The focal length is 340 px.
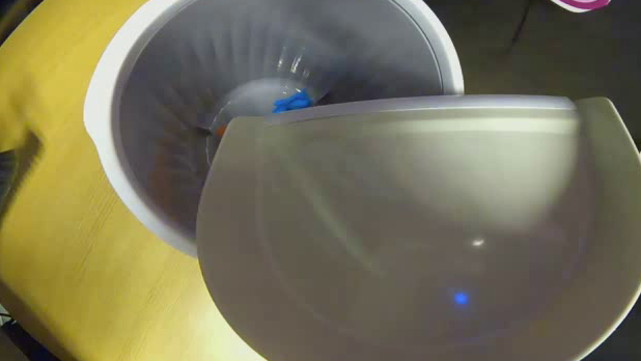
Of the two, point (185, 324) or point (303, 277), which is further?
point (185, 324)

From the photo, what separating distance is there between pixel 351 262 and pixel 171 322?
0.368m

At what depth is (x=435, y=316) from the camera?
130 mm

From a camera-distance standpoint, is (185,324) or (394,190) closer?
(394,190)

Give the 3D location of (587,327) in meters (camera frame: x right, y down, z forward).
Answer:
(0.095, 0.061, 0.081)

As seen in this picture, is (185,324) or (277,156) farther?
(185,324)

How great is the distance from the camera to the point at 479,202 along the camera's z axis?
0.143m

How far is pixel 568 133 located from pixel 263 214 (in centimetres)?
16.1

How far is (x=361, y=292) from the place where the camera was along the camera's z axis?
5.81 inches

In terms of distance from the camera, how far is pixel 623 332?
0.324 metres

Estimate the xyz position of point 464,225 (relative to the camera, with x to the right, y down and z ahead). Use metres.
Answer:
(0.068, 0.024, 0.145)

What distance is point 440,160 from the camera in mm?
151

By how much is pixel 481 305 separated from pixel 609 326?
0.197ft

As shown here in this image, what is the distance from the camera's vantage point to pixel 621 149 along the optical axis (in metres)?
0.104

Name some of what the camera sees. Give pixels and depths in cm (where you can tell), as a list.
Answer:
- dustpan (429, 254): 14.7 cm
- table (77, 275)
- garbage bin (180, 47)

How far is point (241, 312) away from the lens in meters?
0.123

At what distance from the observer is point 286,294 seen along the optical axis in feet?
0.487

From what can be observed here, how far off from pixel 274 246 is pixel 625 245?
0.163 meters
